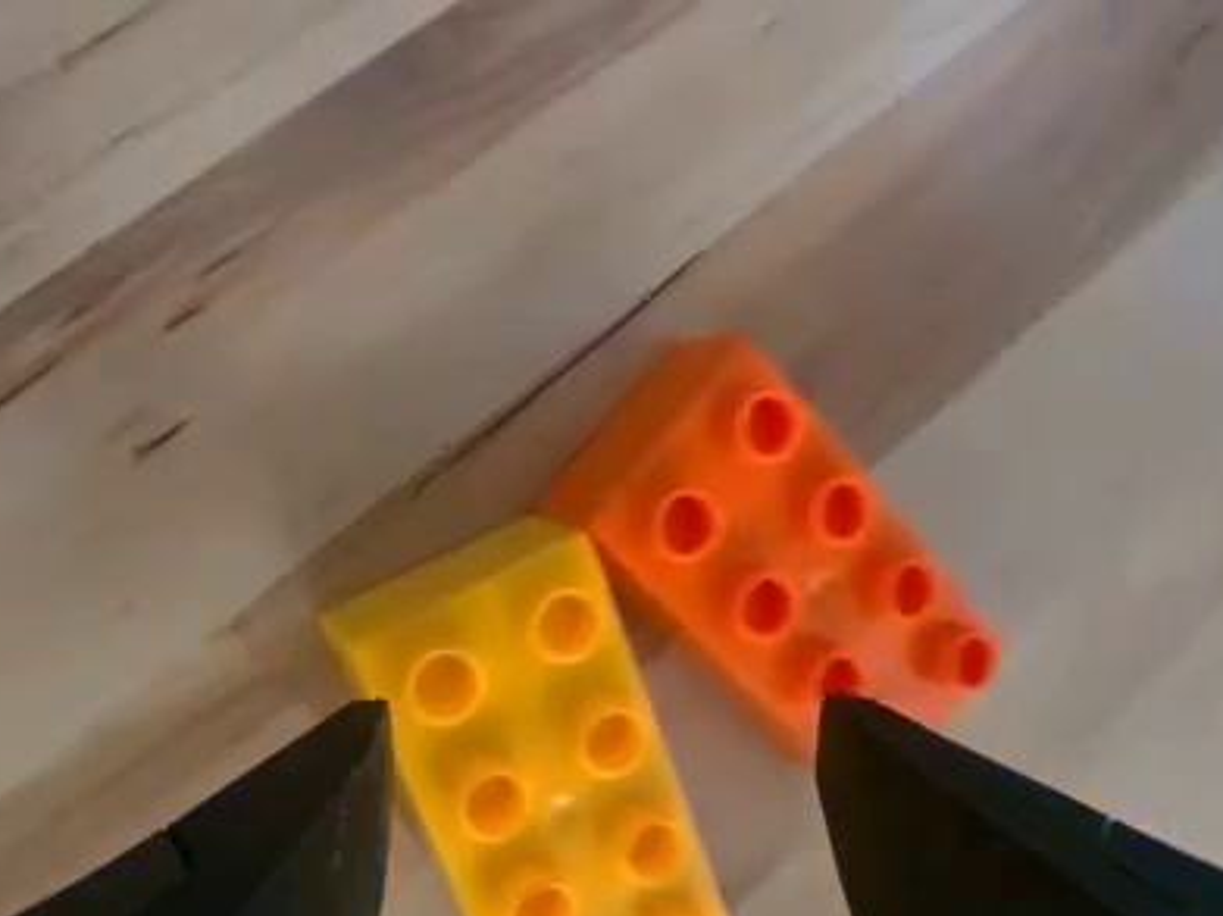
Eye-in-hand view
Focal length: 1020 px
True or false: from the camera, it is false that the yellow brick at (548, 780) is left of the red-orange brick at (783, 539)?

False.

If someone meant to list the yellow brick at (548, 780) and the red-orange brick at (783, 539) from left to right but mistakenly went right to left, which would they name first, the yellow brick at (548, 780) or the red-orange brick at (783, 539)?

The red-orange brick.

